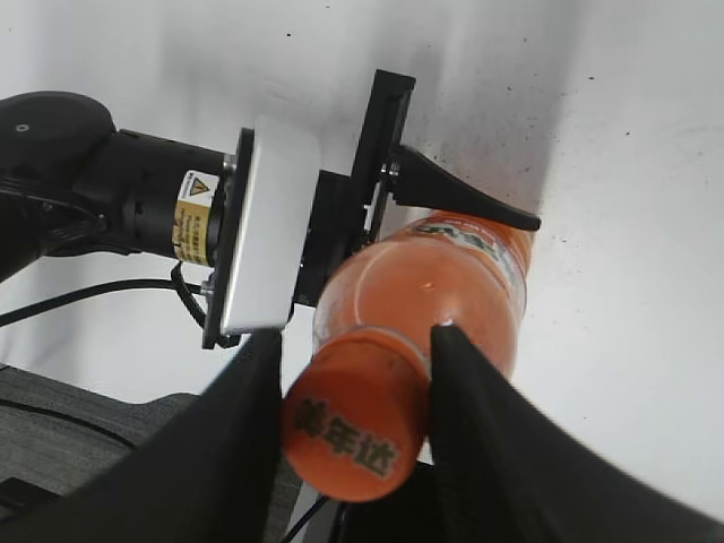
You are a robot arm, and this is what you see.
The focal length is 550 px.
Estimate the camera's range to the spot at [522, 162]. Measure in cm. Digits only. Answer: 32.1
Point to the orange-red cap, then give the depth in cm. Answer: [354, 425], 10.7 cm
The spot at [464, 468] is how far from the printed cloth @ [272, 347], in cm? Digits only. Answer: printed cloth not found
What's the z-distance of the spot at [125, 166] from the camera, in cm? Digits only. Answer: 25.1
